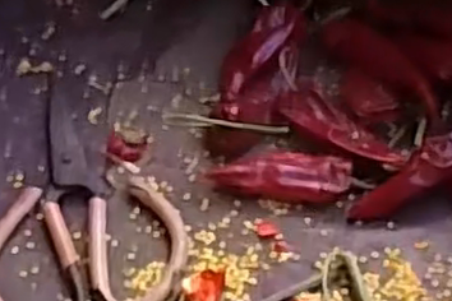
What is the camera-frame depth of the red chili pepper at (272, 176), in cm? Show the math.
Edges: (213, 167), (354, 188)
Actual size across the view ≈ 8.2 cm
Size in pixels = √((354 - 213)² + (188 - 167)²) = 143 px
Focal length ≈ 880 px
Distance = focal length × actual size / size in pixels = 880 × 8.2 / 143 = 50.5 cm
